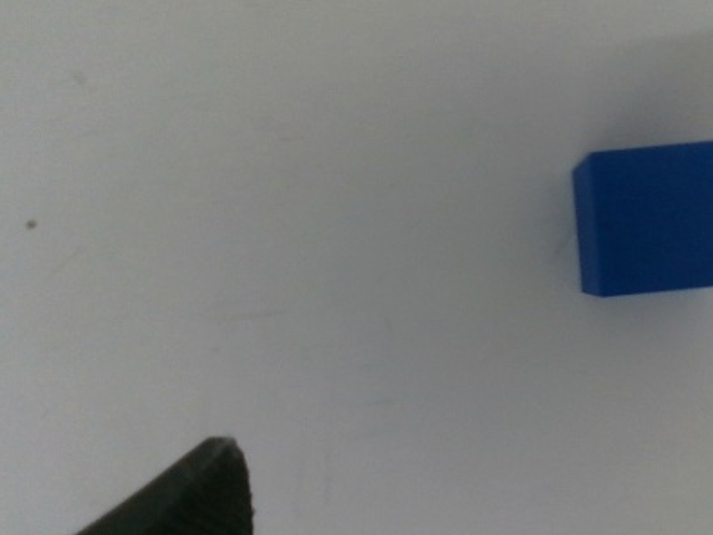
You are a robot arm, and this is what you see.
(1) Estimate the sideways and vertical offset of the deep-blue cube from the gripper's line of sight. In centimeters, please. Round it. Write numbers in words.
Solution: right six centimetres; up zero centimetres
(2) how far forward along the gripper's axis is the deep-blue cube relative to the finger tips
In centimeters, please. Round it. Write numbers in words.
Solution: sixteen centimetres
